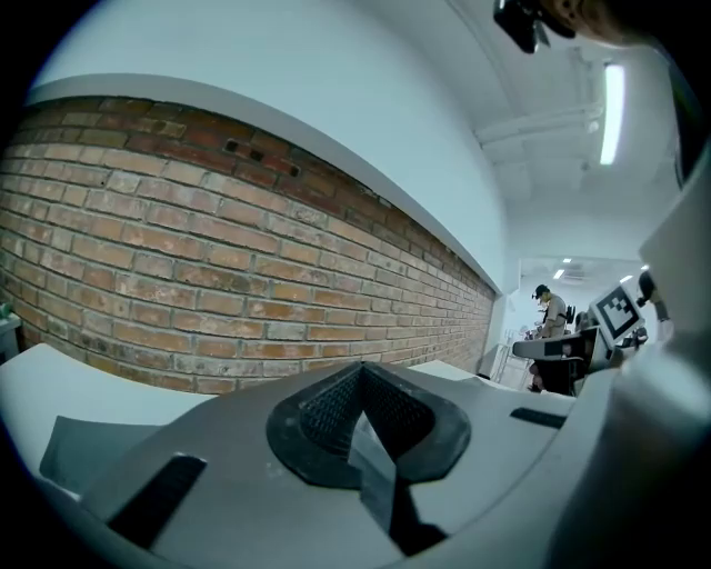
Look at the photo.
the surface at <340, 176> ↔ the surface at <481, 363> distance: 312.4 cm
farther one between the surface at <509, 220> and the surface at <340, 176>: the surface at <509, 220>
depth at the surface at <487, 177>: 134.1 cm
